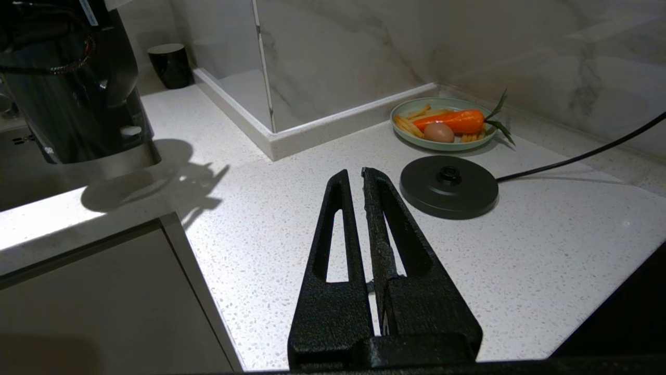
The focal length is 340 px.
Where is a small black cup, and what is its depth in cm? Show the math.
Location: (168, 65)
Endpoints: (164, 44), (177, 88)
Size in the image = sqrt((177 - 164)^2 + (88 - 44)^2) = 46 px
True size: about 11.4 cm
Depth = focal length * true size / size in the image = 340 * 11.4 / 46 = 84.3 cm
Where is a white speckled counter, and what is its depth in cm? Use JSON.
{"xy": [259, 219], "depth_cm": 47.7}
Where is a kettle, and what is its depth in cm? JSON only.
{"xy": [104, 114], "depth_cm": 45.0}
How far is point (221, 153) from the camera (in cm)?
62.4
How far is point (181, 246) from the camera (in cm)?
61.4
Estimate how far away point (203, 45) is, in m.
0.766
